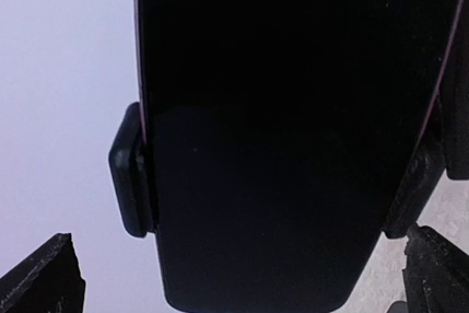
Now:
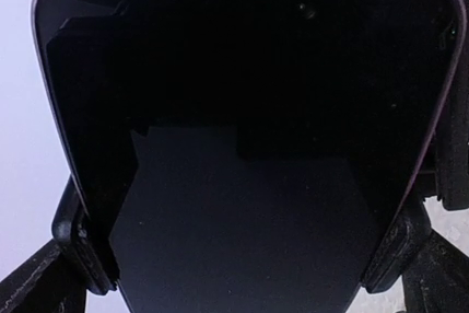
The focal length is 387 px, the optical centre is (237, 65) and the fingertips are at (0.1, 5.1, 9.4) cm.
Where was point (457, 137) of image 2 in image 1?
[460, 110]
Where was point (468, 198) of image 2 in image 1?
out of view
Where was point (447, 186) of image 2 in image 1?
[451, 156]
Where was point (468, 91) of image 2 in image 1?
out of view
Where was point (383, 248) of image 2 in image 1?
[404, 185]
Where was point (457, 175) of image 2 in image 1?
[460, 145]
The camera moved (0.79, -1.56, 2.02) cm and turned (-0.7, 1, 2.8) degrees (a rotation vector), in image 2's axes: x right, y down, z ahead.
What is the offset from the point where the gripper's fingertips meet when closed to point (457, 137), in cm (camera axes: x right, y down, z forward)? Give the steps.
In image 1: (460, 110)
Lens distortion: too large to triangulate
Depth: about 11.9 cm
Right of the camera: about 7.7 cm
Down from the camera: about 2.5 cm
Offset = (right, down, depth) - fingertips = (7.7, 2.5, 11.9) - (0.1, 5.1, 9.4) = (7.6, -2.6, 2.5) cm
Between the fingers? no
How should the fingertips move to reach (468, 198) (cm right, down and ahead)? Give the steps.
In image 1: out of view, so can't triangulate
Depth: about 12.8 cm
Right of the camera: about 9.2 cm
Down from the camera: about 5.3 cm
Offset = (right, down, depth) - fingertips = (9.2, 5.3, 12.8) - (0.1, 5.1, 9.4) = (9.1, 0.2, 3.4) cm
Between the fingers? no
